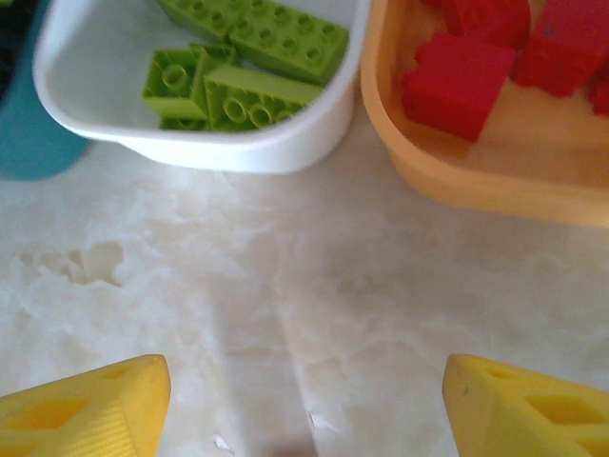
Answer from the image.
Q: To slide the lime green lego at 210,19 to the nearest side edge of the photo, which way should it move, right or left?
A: left
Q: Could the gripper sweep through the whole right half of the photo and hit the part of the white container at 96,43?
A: no
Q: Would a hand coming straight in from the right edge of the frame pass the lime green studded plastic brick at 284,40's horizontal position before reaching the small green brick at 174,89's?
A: yes
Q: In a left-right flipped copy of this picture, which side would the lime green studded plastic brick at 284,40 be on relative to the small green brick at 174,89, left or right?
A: left
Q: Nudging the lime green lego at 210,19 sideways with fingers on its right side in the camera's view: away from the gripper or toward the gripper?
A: away from the gripper
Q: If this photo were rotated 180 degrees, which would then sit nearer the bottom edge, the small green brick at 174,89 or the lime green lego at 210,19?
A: the lime green lego
